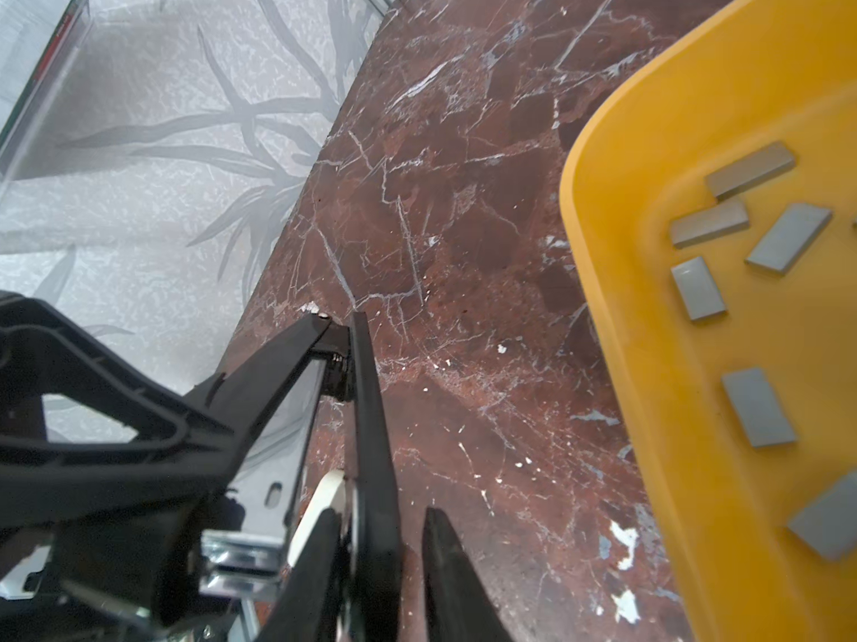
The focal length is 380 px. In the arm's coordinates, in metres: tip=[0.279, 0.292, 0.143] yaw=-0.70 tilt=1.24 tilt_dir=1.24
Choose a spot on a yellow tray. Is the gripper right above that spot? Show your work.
Yellow tray: at (804, 66)
Going straight down, the gripper lands at: (592, 551)
Gap right in the picture ≈ 0.144 m
Gap up in the picture ≈ 0.149 m
Picture right, in the arm's axes = (cos(yaw), sin(yaw)) = (cos(-0.70), sin(-0.70)) = (0.765, -0.644)
Picture up, in the arm's axes = (-sin(yaw), cos(yaw)) = (0.644, 0.765)
Move = gap right · picture right + gap up · picture up = 0.144 · (0.765, -0.644) + 0.149 · (0.644, 0.765) = (0.206, 0.021) m
Target = tip + move = (0.279, 0.292) + (0.206, 0.021) = (0.485, 0.313) m
Length of the move = √(0.206² + 0.021²) = 0.207 m
Lined up (within 0.02 m)? 0.207 ≥ 0.02, so no
